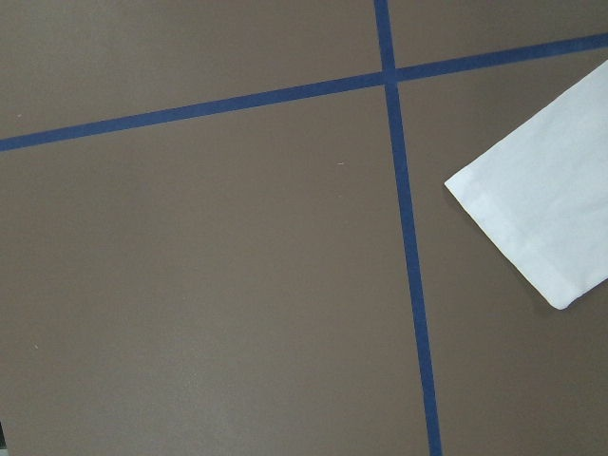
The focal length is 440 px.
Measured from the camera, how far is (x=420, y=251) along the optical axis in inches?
13.61

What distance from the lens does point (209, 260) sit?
36.6 cm

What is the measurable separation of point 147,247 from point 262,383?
0.150 metres

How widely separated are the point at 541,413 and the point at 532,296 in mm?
96

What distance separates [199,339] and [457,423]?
0.222m

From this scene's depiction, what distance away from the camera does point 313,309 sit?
0.361 meters

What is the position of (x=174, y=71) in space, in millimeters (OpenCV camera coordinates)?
(-103, -126, 351)

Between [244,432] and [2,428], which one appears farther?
[2,428]

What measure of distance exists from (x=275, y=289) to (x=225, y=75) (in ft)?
0.574

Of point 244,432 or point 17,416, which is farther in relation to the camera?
point 17,416

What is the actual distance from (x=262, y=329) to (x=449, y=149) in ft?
0.677

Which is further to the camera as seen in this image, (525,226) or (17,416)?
(17,416)

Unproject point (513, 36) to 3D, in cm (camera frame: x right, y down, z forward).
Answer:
(15.2, -14.1, 32.1)

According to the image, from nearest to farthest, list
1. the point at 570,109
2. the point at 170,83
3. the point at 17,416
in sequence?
the point at 570,109 < the point at 170,83 < the point at 17,416

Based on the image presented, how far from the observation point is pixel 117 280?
1.237 ft

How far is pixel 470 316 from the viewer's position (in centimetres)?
34.7

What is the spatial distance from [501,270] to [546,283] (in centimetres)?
3.4

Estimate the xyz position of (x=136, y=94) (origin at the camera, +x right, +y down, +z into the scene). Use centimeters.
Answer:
(-13.6, -11.0, 35.6)

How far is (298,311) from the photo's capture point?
36.2cm

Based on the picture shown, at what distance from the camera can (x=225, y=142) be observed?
1.158 ft

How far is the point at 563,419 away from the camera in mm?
347

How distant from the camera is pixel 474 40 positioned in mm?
324

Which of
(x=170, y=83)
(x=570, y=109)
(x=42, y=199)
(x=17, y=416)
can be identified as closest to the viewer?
(x=570, y=109)
